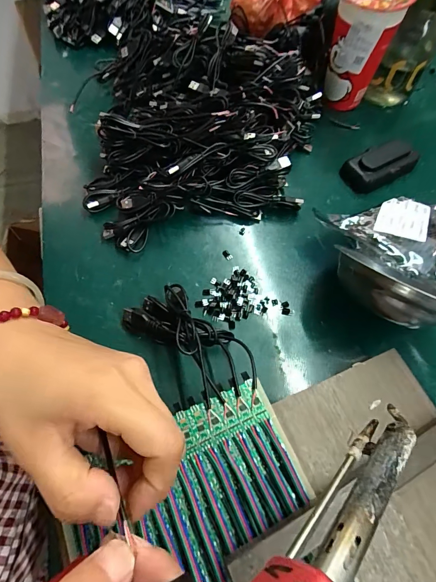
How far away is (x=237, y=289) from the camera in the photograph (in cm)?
34.2

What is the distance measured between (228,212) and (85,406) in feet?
0.950

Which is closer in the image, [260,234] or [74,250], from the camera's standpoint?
[74,250]

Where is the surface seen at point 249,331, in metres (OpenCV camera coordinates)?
(0.031, 0.041, 0.324)

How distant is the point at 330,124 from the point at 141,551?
537 mm

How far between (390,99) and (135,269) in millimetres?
484

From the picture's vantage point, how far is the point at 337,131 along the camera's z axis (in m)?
0.478

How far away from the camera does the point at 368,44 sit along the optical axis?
407 mm

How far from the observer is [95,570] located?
129mm

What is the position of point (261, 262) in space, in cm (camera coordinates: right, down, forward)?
(5.0, -3.2, 36.5)

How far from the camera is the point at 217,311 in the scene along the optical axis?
12.94 inches

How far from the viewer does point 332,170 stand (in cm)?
44.1

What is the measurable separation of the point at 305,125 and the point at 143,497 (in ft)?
1.491

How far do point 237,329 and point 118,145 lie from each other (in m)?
0.248

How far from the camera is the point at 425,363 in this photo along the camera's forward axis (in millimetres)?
325

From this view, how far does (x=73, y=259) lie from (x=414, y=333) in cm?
36.4

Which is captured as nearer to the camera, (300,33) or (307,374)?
(307,374)

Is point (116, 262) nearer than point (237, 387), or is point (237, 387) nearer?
point (237, 387)

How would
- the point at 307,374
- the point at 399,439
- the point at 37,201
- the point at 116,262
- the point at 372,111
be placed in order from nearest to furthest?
the point at 399,439
the point at 307,374
the point at 116,262
the point at 372,111
the point at 37,201

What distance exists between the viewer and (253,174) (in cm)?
37.6

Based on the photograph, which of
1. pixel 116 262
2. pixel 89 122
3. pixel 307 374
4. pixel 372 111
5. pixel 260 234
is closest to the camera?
pixel 307 374

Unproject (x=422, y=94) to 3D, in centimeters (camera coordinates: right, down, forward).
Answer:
(34.0, -32.5, 53.6)

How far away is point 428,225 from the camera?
350 millimetres
